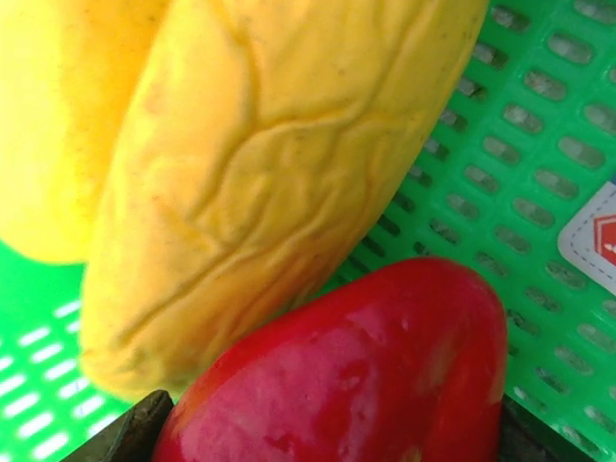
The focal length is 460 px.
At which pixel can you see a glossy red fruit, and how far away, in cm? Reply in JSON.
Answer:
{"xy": [345, 387], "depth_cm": 6.5}

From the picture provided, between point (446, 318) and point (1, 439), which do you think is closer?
point (446, 318)

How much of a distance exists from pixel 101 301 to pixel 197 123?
0.140ft

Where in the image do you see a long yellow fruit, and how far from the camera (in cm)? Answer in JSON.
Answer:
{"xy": [276, 166], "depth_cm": 6.5}

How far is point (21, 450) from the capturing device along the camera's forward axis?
11.1cm

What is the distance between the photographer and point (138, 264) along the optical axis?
0.077 meters

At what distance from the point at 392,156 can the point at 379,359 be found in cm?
3.1

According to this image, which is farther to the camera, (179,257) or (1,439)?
(1,439)

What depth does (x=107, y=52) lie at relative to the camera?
0.278 ft

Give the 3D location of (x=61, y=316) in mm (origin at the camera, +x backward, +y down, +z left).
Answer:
(-138, 26, 76)

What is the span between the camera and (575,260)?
0.270ft

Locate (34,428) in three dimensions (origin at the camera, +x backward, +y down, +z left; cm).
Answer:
(-11.5, 5.1, 7.1)

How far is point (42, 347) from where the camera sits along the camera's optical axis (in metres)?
0.131

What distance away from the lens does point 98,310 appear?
8.8 cm

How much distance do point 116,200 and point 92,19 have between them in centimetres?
3.3

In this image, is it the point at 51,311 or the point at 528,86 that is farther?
the point at 51,311

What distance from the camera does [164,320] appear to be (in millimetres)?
82

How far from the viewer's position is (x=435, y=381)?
70 millimetres

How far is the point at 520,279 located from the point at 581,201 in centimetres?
1.9
